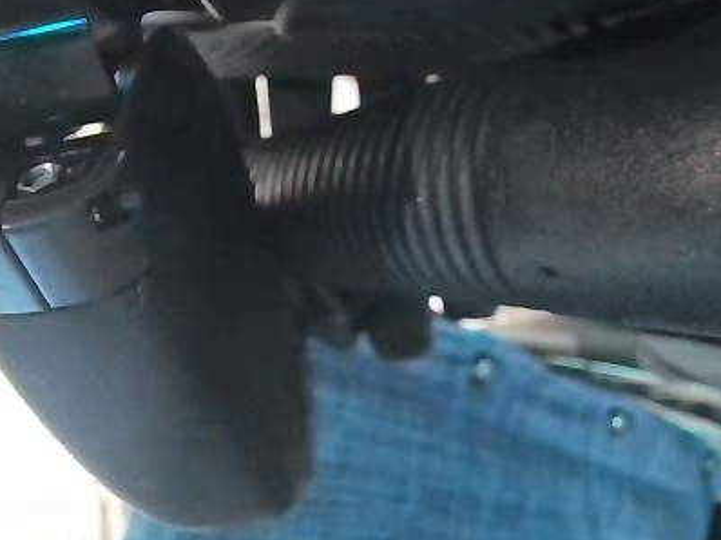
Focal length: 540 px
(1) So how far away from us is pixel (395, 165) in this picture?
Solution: around 6.8 cm
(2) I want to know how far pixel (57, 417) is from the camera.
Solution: around 7.2 cm
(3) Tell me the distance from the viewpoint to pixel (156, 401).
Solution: around 7.0 cm
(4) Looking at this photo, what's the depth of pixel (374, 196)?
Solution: around 7.0 cm
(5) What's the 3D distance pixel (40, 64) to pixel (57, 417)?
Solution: around 4.6 cm
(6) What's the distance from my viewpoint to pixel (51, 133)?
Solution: around 5.7 cm
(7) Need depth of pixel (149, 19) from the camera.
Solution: around 6.0 cm
